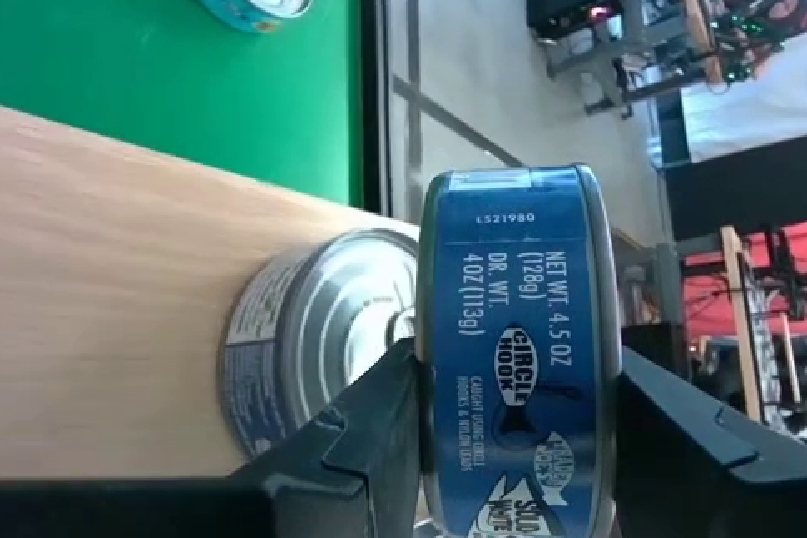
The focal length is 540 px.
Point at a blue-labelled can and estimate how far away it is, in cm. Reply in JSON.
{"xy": [519, 337], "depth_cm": 8.7}
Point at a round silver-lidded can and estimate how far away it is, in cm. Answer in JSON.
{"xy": [323, 313], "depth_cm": 15.4}
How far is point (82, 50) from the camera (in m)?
0.27
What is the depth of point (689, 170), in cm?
474.2
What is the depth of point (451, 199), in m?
0.10
